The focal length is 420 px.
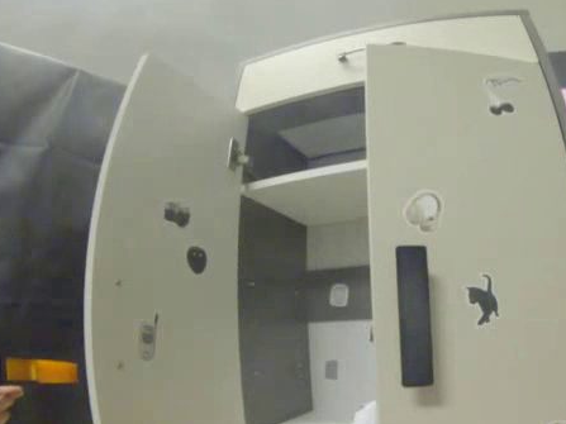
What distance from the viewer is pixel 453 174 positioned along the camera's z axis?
1.325 ft

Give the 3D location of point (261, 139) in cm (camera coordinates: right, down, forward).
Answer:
(-4.3, -14.6, 71.9)

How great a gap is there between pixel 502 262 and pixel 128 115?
448 mm

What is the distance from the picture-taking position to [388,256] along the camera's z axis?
37.6 centimetres

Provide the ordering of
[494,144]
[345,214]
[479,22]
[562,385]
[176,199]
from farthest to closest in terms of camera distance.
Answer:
[345,214], [479,22], [176,199], [494,144], [562,385]

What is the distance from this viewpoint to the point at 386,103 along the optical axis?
43.9 centimetres

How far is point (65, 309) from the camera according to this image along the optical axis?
0.887 metres

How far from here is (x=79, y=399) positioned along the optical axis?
83.4 cm

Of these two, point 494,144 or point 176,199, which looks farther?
point 176,199

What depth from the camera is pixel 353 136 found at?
0.793 meters

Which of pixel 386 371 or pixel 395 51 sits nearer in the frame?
pixel 386 371

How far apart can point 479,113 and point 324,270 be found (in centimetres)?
49.4

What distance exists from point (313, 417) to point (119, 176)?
58.5cm

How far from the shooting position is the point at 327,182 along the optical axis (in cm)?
64.2

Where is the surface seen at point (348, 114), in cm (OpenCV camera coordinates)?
(10.7, -20.4, 72.0)

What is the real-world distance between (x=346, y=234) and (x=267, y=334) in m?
0.301

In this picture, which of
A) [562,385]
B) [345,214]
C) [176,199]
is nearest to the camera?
[562,385]

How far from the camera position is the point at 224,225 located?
1.872 ft

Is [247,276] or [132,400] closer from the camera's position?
[132,400]

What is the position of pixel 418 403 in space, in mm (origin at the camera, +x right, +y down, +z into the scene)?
(122, 200, 321)

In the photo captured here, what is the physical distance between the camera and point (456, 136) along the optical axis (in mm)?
421

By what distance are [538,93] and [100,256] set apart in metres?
0.555

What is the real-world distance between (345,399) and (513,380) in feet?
1.541
